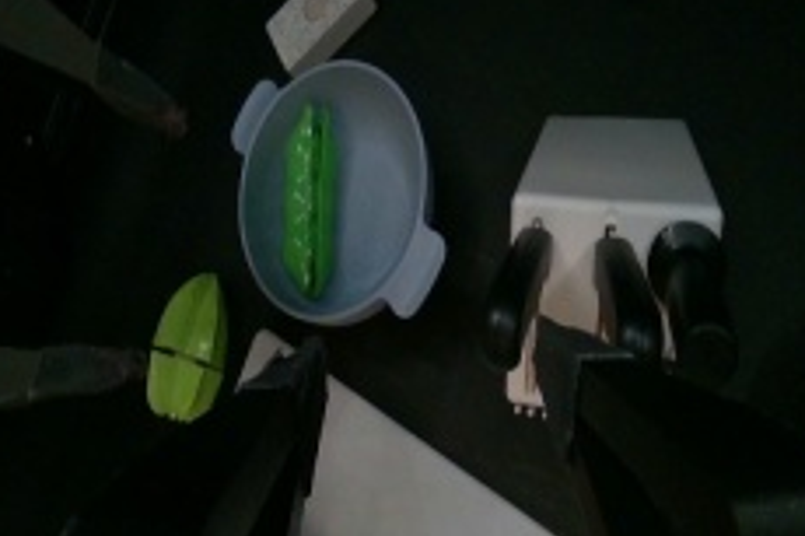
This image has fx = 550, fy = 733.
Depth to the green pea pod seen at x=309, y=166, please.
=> 35.8cm
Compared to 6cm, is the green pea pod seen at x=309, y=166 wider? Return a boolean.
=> False
